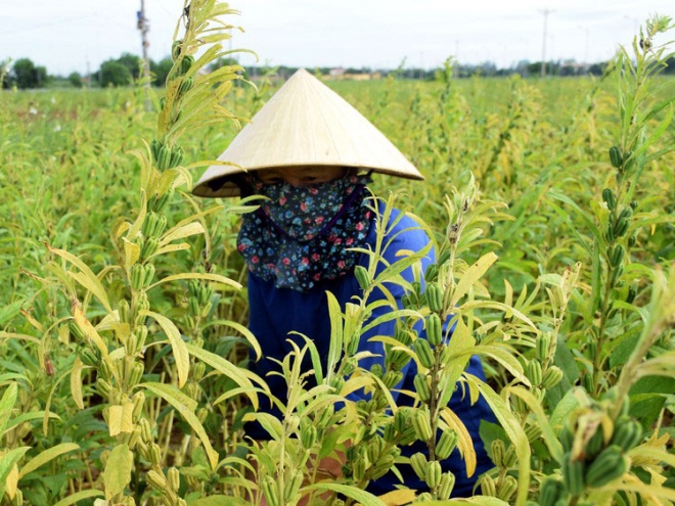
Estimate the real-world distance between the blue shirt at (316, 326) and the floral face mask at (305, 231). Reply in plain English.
The real-world distance between the blue shirt at (316, 326) and the floral face mask at (305, 231) is approximately 0.19 m.
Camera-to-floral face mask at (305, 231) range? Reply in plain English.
In camera coordinates, the floral face mask at (305, 231) has a depth of 1.59 m.
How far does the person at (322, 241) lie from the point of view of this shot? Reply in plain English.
Seen from the camera, the person at (322, 241) lies at a depth of 1.58 m.
